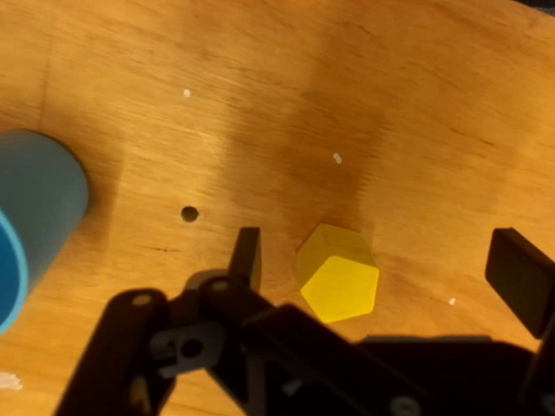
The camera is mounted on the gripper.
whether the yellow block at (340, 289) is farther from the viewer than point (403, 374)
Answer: Yep.
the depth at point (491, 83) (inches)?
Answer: Somewhere near 8.2in.
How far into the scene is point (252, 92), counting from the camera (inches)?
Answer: Depth: 8.3in.
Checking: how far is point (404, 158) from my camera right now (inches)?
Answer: Looks like 8.8in.
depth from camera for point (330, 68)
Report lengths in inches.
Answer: Roughly 8.2in.
